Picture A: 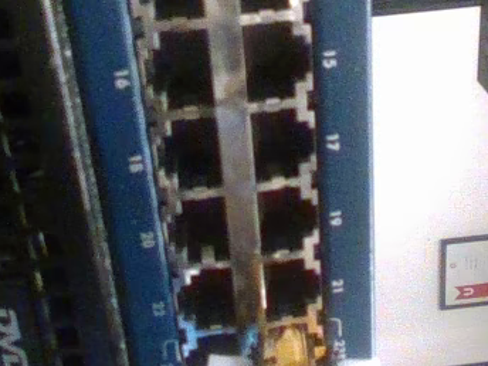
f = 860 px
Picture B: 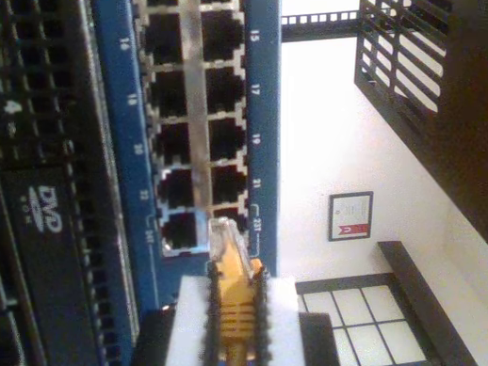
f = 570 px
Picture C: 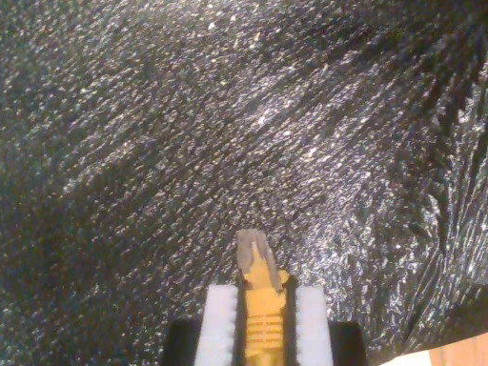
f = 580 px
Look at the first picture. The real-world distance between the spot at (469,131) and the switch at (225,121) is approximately 504 centimeters.
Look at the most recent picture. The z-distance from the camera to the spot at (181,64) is 34 centimeters.
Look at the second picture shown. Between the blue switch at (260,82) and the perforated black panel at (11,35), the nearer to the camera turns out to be the perforated black panel.
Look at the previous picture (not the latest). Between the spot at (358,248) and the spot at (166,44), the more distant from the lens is the spot at (358,248).
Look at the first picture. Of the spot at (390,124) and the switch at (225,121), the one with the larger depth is the spot at (390,124).
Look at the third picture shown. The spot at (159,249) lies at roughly 35 centimeters from the camera.
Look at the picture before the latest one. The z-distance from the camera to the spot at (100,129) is 14 centimeters.
